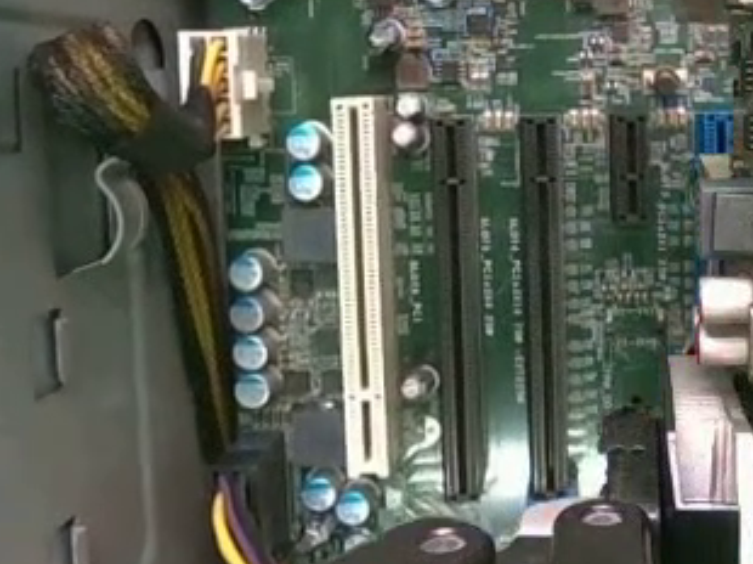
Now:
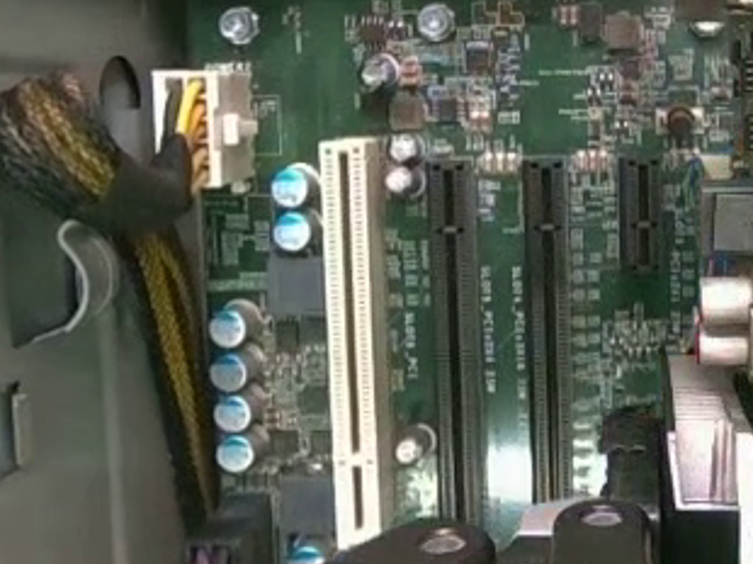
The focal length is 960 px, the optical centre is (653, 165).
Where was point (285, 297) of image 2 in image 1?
[298, 246]
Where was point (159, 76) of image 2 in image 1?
[184, 35]
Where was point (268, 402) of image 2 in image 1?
[282, 344]
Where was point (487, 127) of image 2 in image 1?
[486, 87]
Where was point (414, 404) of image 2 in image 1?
[418, 347]
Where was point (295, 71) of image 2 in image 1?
[306, 35]
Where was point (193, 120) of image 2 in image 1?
[215, 75]
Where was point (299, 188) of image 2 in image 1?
[312, 143]
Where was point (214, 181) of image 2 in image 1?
[235, 132]
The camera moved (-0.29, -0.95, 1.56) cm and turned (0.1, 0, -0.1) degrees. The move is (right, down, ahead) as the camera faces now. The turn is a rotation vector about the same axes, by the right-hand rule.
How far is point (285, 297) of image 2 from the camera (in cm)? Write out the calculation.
Same point in image 1: (298, 246)
Lens distortion: small
Without the rotation = (298, 246) rotated by (-0.1, 0, 0.1) degrees = (298, 247)
Disparity in y = 247 - 297 = -50 px
Pixels from centre = 247 - 165 = 82 px
Depth = (focal length * move down - pixels from centre * move ahead) / disparity = (960 * (-0.95) - 82 * 1.56) / (-50) = (-912 - 127.92) / (-50) = -1039.92 / (-50) = 20.8 cm
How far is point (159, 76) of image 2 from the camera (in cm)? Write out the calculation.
Same point in image 1: (184, 35)
Lens distortion: small
Without the rotation = (184, 35) rotated by (-0.1, 0, 0.1) degrees = (184, 36)
Disparity in y = 36 - 76 = -40 px
Pixels from centre = 36 - 165 = -129 px
Depth = (focal length * move down - pixels from centre * move ahead) / disparity = (960 * (-0.95) - (-129) * 1.56) / (-40) = (-912 - (-201.24)) / (-40) = -710.76 / (-40) = 17.8 cm
